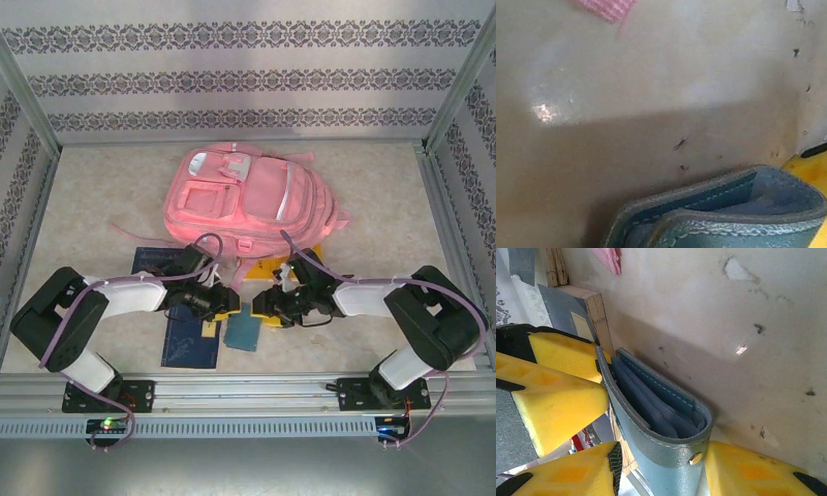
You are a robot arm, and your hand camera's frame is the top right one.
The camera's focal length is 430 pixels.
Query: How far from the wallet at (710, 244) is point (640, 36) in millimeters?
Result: 47
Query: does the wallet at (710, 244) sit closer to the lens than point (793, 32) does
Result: Yes.
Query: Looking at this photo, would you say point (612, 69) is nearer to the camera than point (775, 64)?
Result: Yes.
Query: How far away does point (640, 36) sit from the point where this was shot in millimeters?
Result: 86
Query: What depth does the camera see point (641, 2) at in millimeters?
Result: 83
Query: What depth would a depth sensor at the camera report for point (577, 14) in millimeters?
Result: 73
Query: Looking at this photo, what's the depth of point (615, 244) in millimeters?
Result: 93
